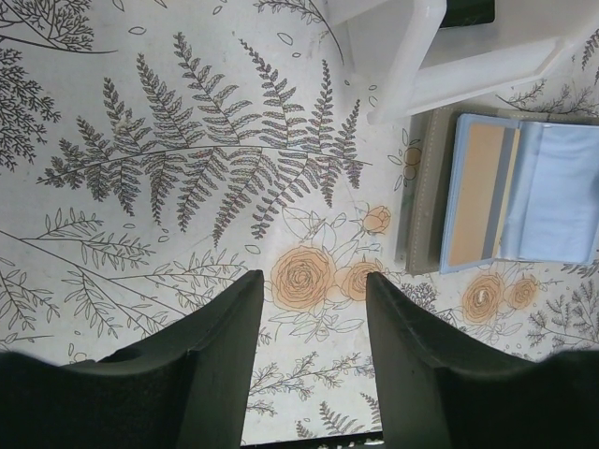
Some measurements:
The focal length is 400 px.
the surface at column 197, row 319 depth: 9.8 centimeters
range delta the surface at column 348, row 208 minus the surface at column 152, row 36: 5.3 centimeters
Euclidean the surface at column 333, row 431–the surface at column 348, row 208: 15.7 centimeters
